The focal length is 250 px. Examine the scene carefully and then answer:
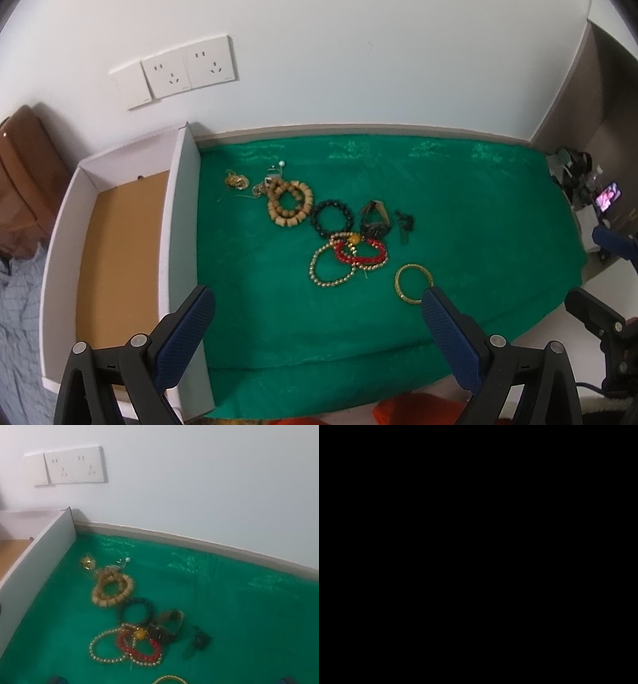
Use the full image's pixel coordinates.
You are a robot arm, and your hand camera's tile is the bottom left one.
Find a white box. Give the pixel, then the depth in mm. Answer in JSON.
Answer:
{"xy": [31, 583], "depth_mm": 485}

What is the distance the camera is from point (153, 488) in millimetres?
530

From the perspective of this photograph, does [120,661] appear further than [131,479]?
No

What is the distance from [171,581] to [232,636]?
0.175 meters

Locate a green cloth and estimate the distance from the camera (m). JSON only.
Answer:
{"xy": [297, 640], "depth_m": 0.400}

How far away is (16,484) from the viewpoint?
64.2cm

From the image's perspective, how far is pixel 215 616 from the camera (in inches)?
17.80

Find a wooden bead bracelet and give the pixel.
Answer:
(113, 588)

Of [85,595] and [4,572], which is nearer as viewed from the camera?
[85,595]

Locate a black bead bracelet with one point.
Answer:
(136,610)

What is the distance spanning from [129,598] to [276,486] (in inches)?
14.40

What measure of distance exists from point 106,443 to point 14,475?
332mm

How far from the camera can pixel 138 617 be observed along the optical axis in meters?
0.456

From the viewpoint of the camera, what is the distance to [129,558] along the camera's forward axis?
0.585m

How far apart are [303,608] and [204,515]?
293 mm

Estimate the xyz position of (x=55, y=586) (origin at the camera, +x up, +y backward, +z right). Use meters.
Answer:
(-0.064, -0.528, -0.236)

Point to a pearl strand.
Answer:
[106, 648]

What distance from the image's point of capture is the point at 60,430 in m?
0.502

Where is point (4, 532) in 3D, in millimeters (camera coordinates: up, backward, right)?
(95, -694, -501)

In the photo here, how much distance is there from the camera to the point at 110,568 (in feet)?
1.791

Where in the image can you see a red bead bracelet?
(139,646)

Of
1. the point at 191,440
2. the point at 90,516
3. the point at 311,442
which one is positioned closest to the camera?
the point at 311,442

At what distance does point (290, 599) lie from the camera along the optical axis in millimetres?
475
